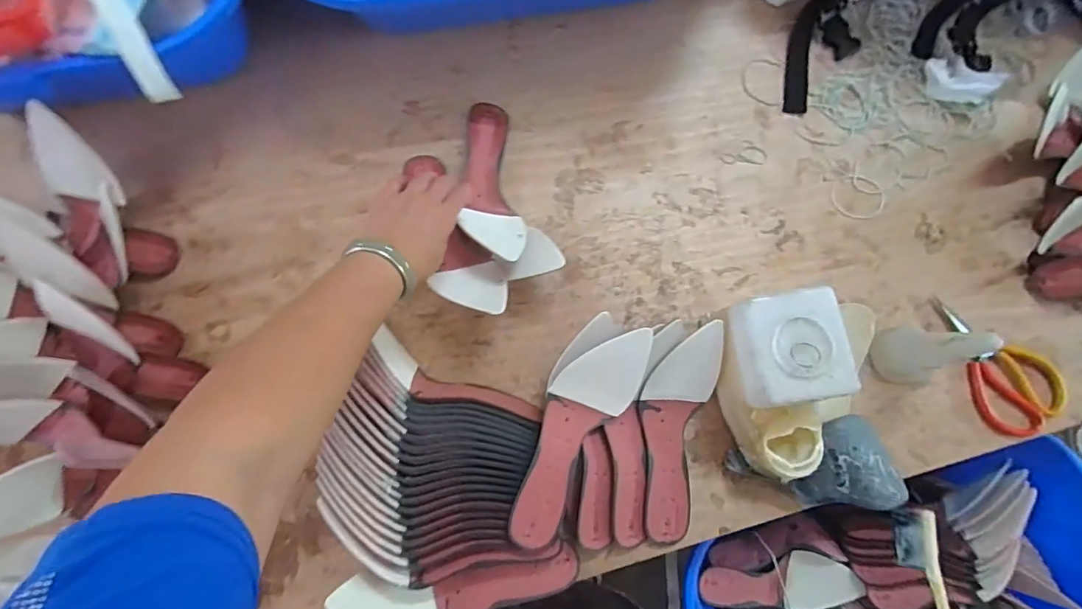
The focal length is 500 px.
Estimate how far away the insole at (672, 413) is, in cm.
57.3
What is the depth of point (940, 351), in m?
0.538
